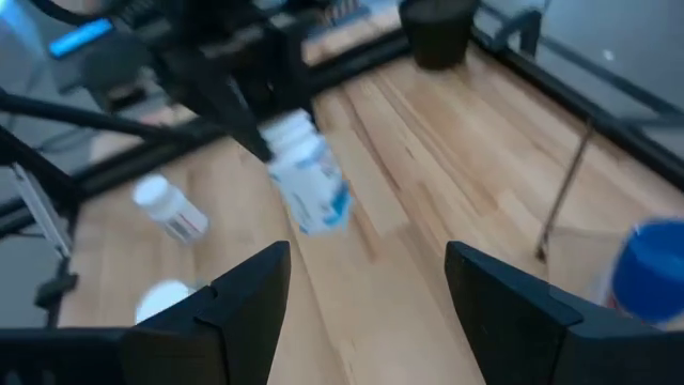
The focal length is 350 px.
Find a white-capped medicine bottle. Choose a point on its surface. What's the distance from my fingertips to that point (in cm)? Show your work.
Where the fingertips would meet: at (372, 254), depth ≈ 10.9 cm
White-capped medicine bottle: at (160, 198), depth ≈ 41.4 cm
Ahead = object depth - fingertip depth = 41.4 - 10.9 = 30.5 cm
Right of the fingertips ≈ -22.2 cm
Down from the fingertips ≈ -1.4 cm
Total distance = √(ahead² + right² + down²) = √(30.5² + (-22.2)² + (-1.4)²) = 37.7 cm
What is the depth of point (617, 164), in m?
0.39
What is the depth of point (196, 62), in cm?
20.6
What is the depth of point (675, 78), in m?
1.46
